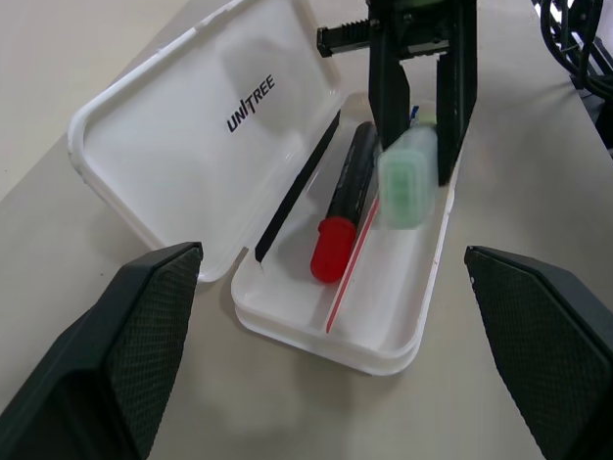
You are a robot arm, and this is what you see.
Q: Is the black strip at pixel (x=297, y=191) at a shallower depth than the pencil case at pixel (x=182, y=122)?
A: No
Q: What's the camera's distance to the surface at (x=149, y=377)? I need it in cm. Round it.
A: 7 cm
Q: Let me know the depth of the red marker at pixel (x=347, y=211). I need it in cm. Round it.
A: 21 cm
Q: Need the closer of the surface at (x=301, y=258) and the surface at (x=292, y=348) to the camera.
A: The surface at (x=292, y=348)
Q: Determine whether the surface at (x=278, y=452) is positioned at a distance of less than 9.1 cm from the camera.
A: No
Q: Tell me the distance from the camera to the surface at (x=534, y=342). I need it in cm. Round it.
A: 7 cm
